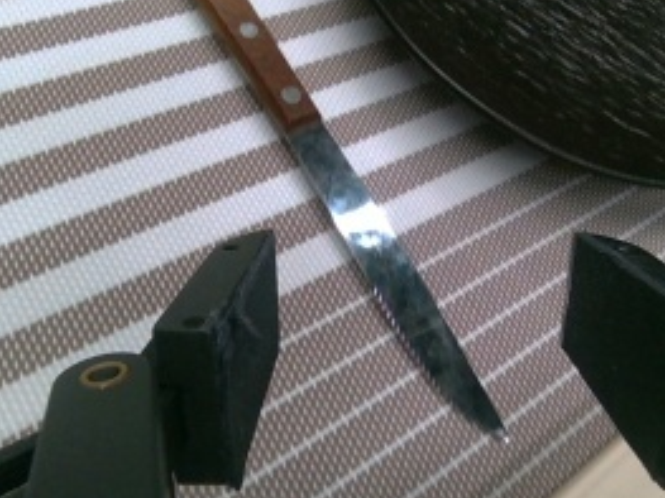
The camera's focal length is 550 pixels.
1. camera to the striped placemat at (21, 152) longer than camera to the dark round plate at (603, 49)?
Nope.
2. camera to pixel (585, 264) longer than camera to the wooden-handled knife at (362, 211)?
Nope.
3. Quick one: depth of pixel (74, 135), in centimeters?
The depth is 16.3 cm.
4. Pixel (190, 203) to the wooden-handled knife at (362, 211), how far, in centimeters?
roughly 5.1 cm
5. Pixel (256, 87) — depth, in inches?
6.8 in from the camera.
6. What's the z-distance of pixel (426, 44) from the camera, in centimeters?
I'd estimate 17.4 cm.
